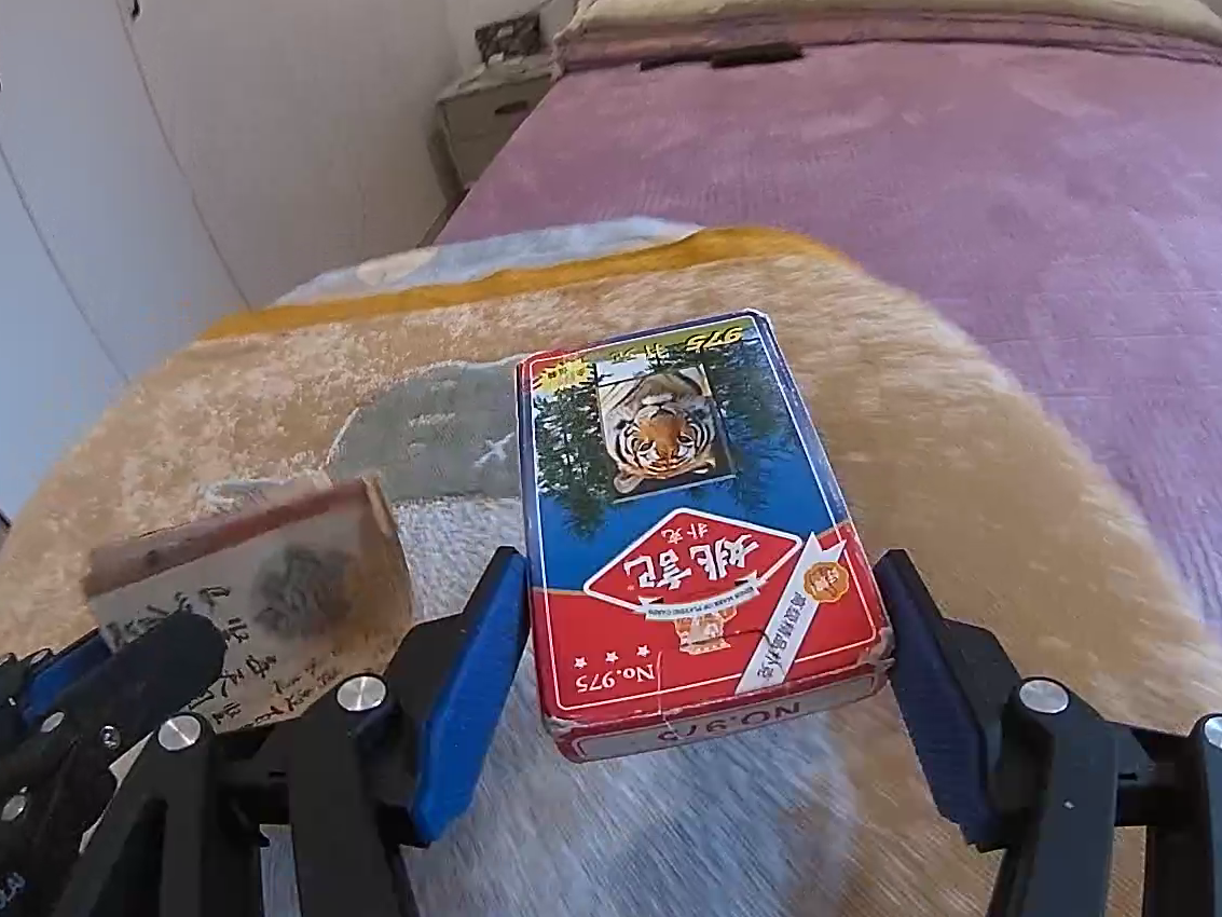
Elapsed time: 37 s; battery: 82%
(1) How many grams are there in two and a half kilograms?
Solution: There are 2,500 grams in two and a half kilograms.
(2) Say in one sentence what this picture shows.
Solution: A red and blue playing-card box with a tiger on it sits between the blue-padded jaws of a black gripper, above a fluffy patterned cover in a bedroom.
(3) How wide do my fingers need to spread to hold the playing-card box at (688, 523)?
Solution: The playing-card box at (688, 523) measures 5.8 centimeters across.
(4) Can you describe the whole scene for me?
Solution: A gripper with blue pads is positioned around a worn red and blue card box over a plush tan, white and grey cover. To the left, another gripper is by a small pale box with dark writing and a dark picture on it. Behind them are a bed with a pinkish-purple cover, a small bedside cabinet and pale wall or cupboard panels.
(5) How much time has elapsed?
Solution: The elapsed time is 37 seconds.
